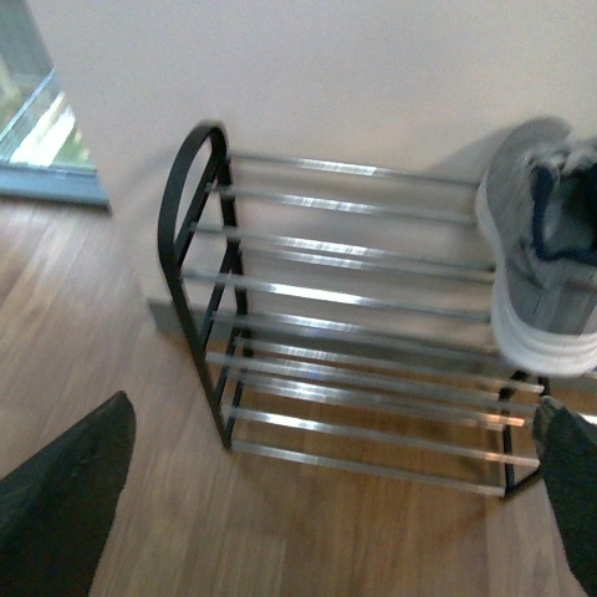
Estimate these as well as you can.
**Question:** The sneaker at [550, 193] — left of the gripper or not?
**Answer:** No

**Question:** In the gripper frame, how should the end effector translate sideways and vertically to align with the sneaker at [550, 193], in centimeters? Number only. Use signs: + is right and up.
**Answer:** (18.0, -3.7)

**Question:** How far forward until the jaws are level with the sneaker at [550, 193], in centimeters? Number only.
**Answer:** 26.4

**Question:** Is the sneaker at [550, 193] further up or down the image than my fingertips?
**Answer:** Up

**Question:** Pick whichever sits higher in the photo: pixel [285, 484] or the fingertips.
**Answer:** The fingertips

